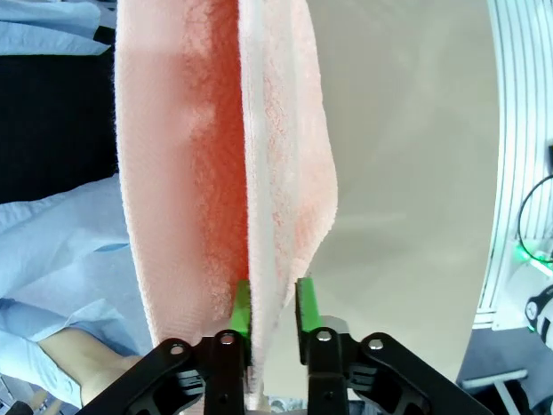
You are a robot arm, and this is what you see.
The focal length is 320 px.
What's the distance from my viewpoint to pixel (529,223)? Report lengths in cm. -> 57.7
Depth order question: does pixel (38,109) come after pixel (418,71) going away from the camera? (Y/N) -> N.
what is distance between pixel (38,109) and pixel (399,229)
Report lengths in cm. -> 55.7
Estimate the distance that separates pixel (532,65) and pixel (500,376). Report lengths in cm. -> 195.8
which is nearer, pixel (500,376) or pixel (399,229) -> pixel (399,229)
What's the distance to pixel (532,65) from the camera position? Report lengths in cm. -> 49.4
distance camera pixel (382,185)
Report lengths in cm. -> 47.4
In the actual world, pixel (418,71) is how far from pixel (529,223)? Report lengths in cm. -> 46.4
